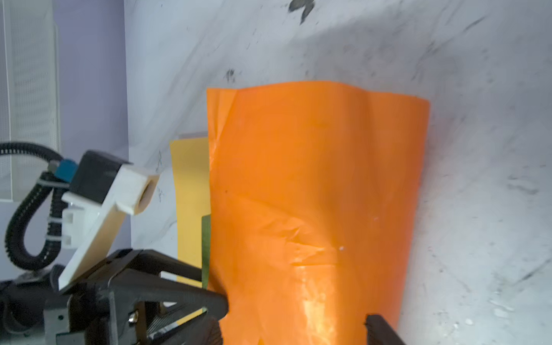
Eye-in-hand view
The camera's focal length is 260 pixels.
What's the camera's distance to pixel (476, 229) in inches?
6.0 in.
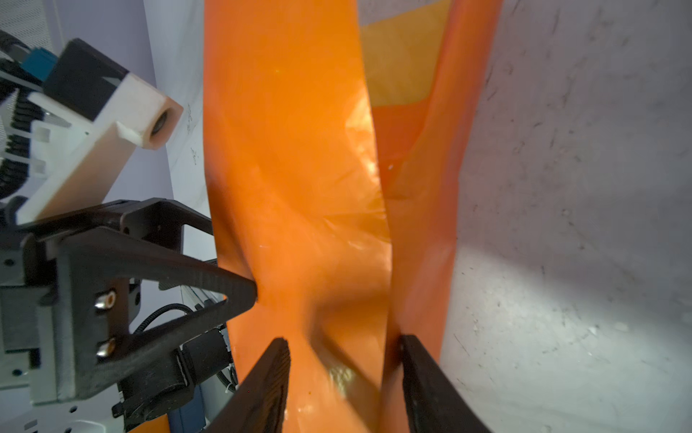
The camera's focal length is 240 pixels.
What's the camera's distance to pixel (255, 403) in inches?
2.5 in.
